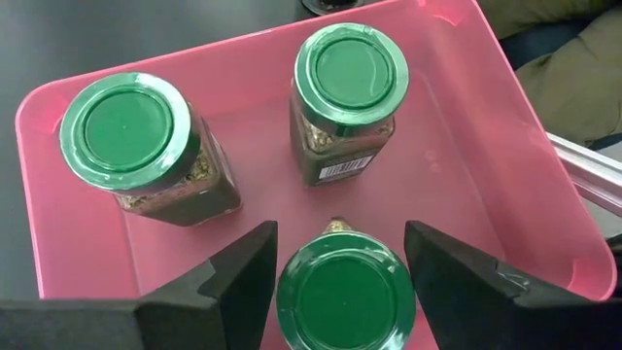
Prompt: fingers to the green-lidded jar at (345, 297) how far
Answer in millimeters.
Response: Estimated at 27 millimeters.

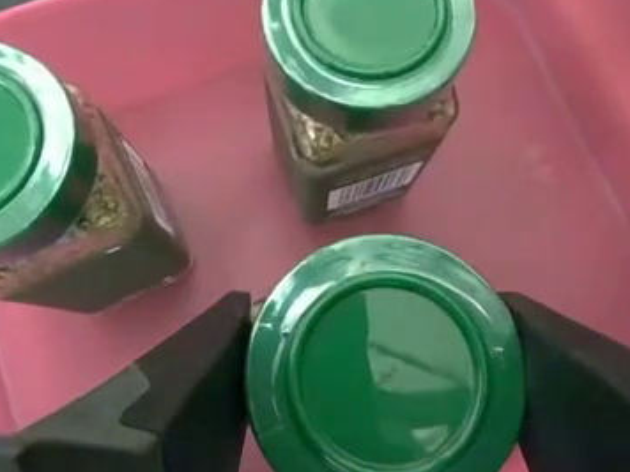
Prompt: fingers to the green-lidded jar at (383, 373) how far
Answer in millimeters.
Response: Estimated at 22 millimeters.

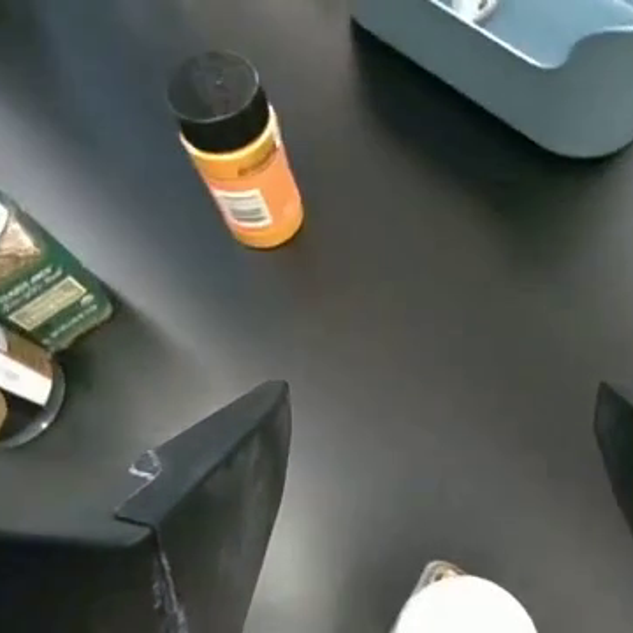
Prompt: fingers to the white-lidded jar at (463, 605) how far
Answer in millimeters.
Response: Estimated at 100 millimeters.

